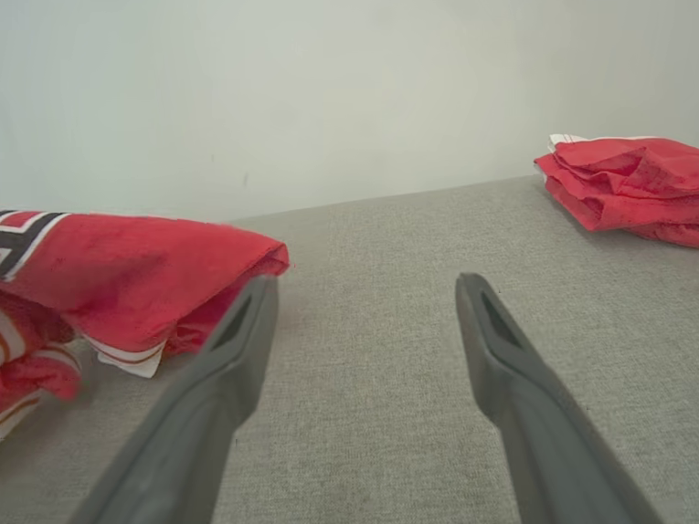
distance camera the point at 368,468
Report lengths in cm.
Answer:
Approximately 19.0 centimeters.
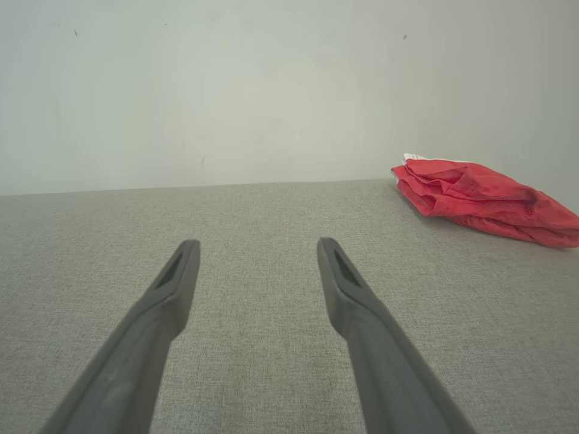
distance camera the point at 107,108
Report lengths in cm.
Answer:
Approximately 56.0 centimeters.
